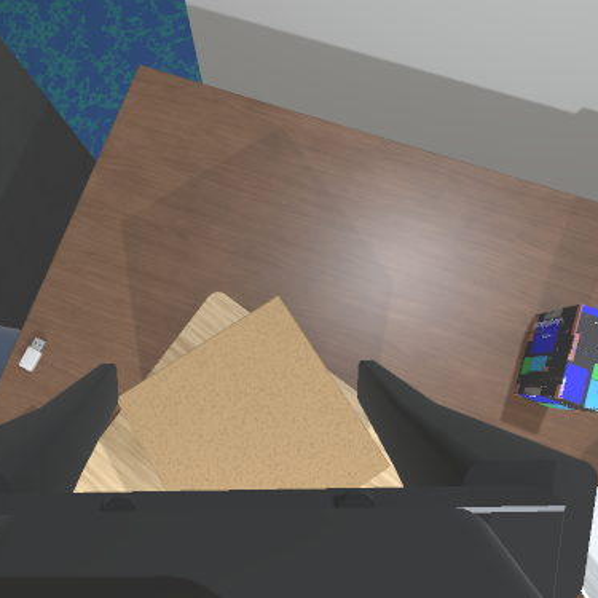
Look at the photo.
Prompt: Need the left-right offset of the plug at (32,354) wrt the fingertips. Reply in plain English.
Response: Close to 22.2 centimetres left.

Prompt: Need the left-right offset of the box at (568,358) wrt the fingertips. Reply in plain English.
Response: Close to 29.6 centimetres right.

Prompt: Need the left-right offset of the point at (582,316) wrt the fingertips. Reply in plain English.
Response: Close to 31.4 centimetres right.

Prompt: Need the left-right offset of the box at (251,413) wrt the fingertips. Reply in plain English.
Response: Close to 1.2 centimetres right.

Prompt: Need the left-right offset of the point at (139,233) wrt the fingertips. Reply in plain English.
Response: Close to 11.2 centimetres left.

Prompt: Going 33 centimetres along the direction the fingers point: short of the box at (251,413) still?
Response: no

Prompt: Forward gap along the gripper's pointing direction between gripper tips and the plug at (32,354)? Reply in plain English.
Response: The plug at (32,354) is 36.8 centimetres ahead.

